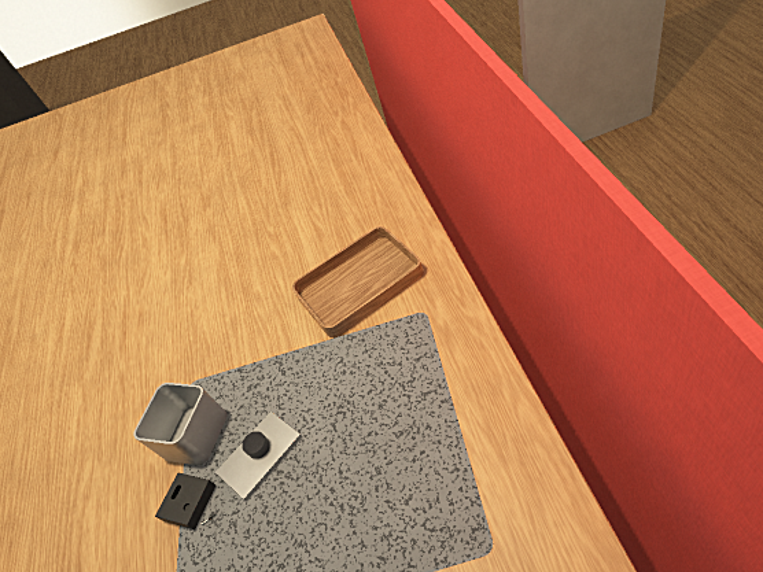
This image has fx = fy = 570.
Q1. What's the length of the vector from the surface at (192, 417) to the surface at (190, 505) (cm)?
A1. Approximately 12.0 centimetres

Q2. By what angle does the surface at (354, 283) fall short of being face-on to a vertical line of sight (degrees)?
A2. Approximately 0 degrees

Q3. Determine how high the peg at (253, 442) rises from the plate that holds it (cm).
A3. Approximately 2.0 centimetres

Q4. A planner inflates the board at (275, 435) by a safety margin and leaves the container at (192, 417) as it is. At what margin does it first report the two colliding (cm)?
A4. Approximately 3.2 centimetres

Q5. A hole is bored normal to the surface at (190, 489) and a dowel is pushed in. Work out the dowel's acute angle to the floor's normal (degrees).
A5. Approximately 0 degrees

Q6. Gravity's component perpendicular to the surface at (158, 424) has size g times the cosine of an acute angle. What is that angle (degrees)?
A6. Approximately 90 degrees

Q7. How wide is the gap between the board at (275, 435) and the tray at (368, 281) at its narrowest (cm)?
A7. Approximately 15.4 centimetres

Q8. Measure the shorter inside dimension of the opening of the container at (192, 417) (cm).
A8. Approximately 7.6 centimetres

